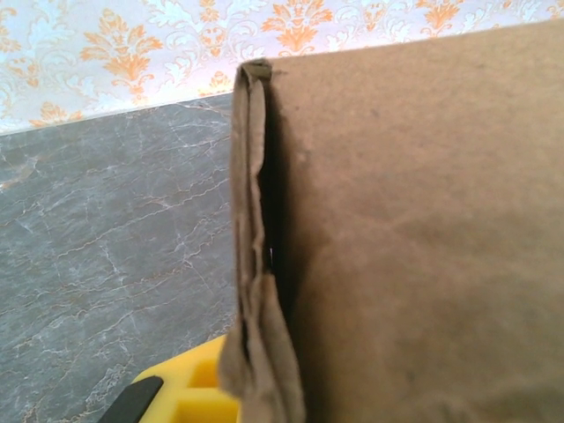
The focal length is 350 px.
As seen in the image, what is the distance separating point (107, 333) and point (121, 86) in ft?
0.67

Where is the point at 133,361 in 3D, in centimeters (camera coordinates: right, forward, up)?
(-7.2, 17.2, -7.5)

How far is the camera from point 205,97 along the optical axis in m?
0.29

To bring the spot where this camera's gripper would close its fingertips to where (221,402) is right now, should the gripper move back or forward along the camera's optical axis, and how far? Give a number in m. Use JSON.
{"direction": "back", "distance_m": 0.035}

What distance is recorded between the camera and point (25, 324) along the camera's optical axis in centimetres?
18.3

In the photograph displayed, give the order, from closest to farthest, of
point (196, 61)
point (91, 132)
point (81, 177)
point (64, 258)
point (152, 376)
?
point (152, 376) → point (64, 258) → point (81, 177) → point (91, 132) → point (196, 61)

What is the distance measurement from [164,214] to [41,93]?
0.521 feet

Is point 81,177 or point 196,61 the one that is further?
point 196,61

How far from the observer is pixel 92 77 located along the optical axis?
0.903 feet

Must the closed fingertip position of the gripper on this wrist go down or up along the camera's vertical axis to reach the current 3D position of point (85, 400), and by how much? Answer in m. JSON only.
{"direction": "down", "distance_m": 0.055}

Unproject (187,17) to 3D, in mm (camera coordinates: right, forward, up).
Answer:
(-69, 261, 148)

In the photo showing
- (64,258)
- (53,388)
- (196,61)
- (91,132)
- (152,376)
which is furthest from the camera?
(196,61)

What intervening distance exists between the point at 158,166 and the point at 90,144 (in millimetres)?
60

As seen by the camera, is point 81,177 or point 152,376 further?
point 81,177

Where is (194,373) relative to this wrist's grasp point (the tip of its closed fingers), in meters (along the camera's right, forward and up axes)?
(-0.017, -0.028, 0.004)

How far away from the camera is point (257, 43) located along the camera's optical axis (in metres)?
0.29

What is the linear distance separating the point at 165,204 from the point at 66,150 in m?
0.10

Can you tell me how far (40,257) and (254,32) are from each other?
0.23 m

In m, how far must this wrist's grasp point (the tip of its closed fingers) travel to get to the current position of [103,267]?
0.15

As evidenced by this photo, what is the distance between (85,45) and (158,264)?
0.18 metres

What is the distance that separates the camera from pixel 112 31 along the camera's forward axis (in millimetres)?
254

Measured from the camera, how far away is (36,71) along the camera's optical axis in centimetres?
26.1

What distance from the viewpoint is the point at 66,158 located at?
251mm

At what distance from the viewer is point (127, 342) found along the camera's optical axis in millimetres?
178

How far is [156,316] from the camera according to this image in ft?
0.61

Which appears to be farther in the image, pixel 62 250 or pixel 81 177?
pixel 81 177

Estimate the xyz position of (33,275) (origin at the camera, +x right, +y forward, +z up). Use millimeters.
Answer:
(-142, 199, -37)
